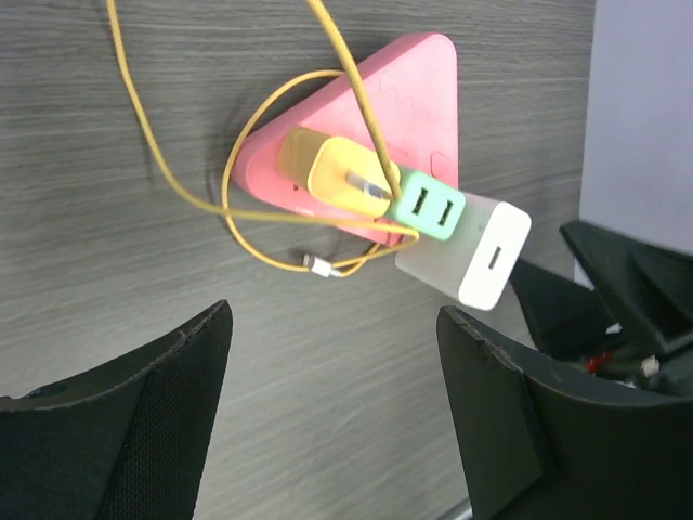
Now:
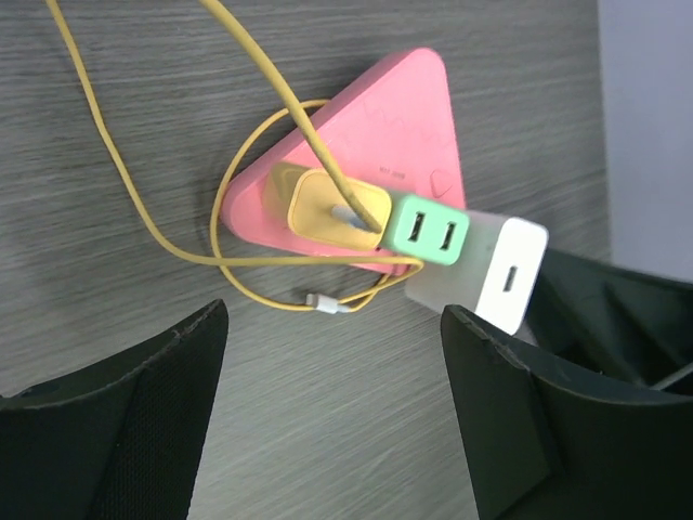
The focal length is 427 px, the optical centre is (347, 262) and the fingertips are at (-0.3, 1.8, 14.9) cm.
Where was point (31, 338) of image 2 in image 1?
[40, 271]
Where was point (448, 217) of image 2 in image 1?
[448, 195]
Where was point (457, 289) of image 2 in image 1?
[446, 263]
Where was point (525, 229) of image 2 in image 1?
[513, 214]
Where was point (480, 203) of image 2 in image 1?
[467, 187]
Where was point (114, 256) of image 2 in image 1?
[126, 199]
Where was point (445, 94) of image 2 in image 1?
[453, 81]
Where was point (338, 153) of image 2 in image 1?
[349, 124]
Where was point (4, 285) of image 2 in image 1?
[16, 217]
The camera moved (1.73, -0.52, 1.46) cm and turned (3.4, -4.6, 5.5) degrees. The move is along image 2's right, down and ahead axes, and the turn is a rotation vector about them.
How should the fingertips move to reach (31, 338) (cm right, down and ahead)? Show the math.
Match in image 1: (40, 271)
Lens distortion: small
Corrected for the turn = (40, 271) rotated by (-3.4, 4.6, -5.5) degrees = (91, 322)
Disparity in x = 91 - 31 = 60 px
Pixels from centre = 91 - 347 = -256 px
Depth = (focal length * move right - pixels from centre * move ahead) / disparity = (427 * 1.73 - (-256) * 1.46) / 60 = (738.71 - (-373.76)) / 60 = 1112.47 / 60 = 18.5 cm
Right of the camera ~ -13.9 cm
Down from the camera ~ 3.4 cm
From the fingertips = (right, down, depth) - fingertips = (-13.9, 3.4, 18.5) - (-0.3, 1.8, 14.9) = (-13.6, 1.6, 3.6) cm
Between the fingers? no
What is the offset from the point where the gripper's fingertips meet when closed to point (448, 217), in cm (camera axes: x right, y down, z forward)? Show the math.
Match in image 1: (448, 195)
Lens distortion: small
Corrected for the turn = (448, 195) rotated by (-3.4, 4.6, -5.5) degrees = (478, 208)
Disparity in x = 478 - 448 = 30 px
Pixels from centre = 478 - 347 = 131 px
Depth = (focal length * move right - pixels from centre * move ahead) / disparity = (427 * 1.73 - 131 * 1.46) / 30 = (738.71 - 191.26) / 30 = 547.45 / 30 = 18.2 cm
Right of the camera = (x - centre x) * depth / focal length = (448 - 347) * 18.2 / 427 = 4.3 cm
Down from the camera = (y - centre y) * depth / focal length = (217 - 262) * 18.2 / 427 = -1.9 cm
From the fingertips = (right, down, depth) - fingertips = (4.3, -1.9, 18.2) - (-0.3, 1.8, 14.9) = (4.6, -3.7, 3.3) cm
Between the fingers? no
